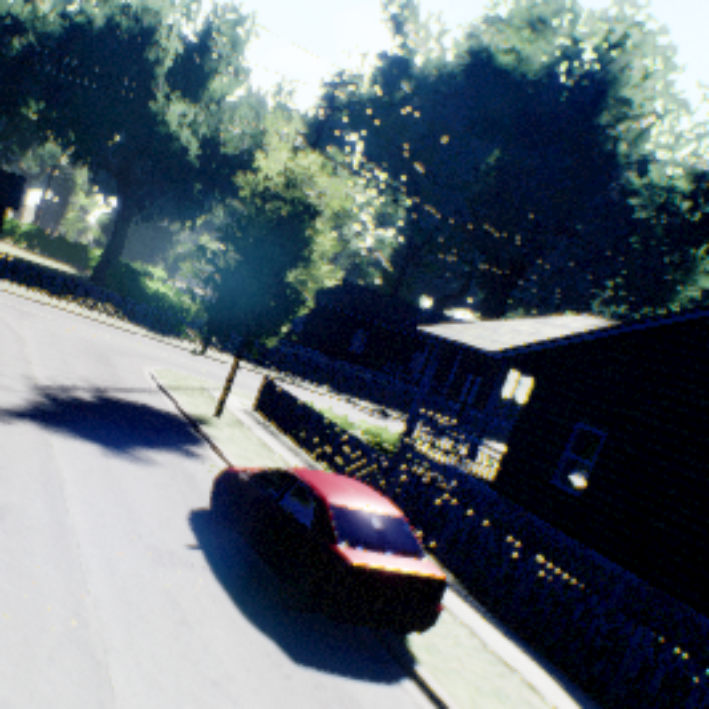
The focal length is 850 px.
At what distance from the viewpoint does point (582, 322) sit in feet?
95.9

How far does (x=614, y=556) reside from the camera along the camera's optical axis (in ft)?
64.0

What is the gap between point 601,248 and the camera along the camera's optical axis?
82.3 m

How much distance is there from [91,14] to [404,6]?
110ft

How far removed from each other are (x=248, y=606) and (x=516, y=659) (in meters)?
4.52

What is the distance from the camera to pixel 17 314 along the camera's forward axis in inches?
1194

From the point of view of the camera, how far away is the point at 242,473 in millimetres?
13629

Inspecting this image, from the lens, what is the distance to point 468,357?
220ft

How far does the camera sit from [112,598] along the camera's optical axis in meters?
9.60

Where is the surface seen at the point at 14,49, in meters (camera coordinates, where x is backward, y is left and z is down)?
(-62.05, 26.14, -23.56)

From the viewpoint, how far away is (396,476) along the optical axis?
65.4ft

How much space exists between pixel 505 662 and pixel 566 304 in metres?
75.8

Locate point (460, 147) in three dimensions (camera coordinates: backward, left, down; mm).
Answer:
(-78160, -8297, -17788)

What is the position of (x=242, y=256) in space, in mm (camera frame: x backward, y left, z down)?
(-23212, 3162, -2664)

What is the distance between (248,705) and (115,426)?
11.1 metres

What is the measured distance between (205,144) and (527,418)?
3924cm

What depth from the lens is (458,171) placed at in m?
78.0
